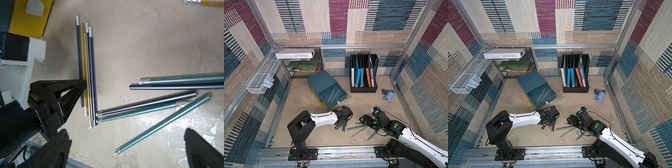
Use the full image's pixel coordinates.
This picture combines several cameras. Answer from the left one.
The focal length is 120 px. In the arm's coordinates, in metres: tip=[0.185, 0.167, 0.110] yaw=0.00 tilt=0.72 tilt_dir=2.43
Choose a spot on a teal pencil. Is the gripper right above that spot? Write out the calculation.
Teal pencil: at (161, 123)
Where the gripper would land: (164, 105)
Gap right in the image ≈ -0.004 m
Gap up in the image ≈ -0.027 m
Image right, in the arm's axes = (cos(yaw), sin(yaw)) = (cos(0.00), sin(0.00)) = (1.000, 0.000)
Image up, in the arm's axes = (-sin(yaw), cos(yaw)) = (0.000, 1.000)
Move = gap right × image right + gap up × image up = -0.004 × (1.000, 0.000) + (-0.027) × (0.000, 1.000) = (-0.004, -0.027) m
Target = tip + move = (0.185, 0.167) + (-0.004, -0.027) = (0.181, 0.140) m
Length of the move = √((-0.004)² + (-0.027)²) = 0.027 m
Lined up (within 0.02 m)? 0.027 ≥ 0.02, so no
